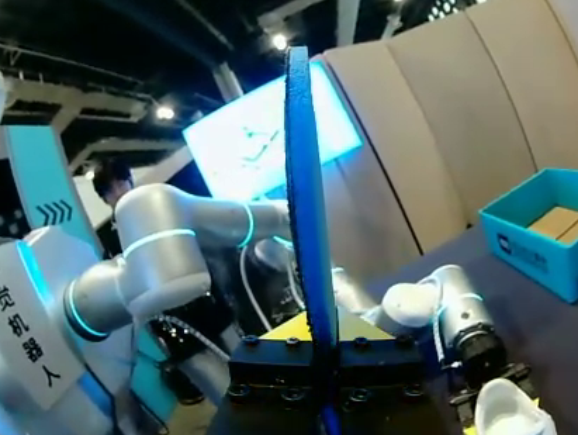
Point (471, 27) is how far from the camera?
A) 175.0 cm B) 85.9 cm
A)
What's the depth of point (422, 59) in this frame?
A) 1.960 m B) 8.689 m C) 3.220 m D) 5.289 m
A)
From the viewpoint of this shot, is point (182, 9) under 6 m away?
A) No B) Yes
B)
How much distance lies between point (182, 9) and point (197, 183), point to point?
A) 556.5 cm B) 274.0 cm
B)
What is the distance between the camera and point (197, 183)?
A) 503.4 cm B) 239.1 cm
B)
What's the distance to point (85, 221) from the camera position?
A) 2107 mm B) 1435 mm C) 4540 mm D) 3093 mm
A)
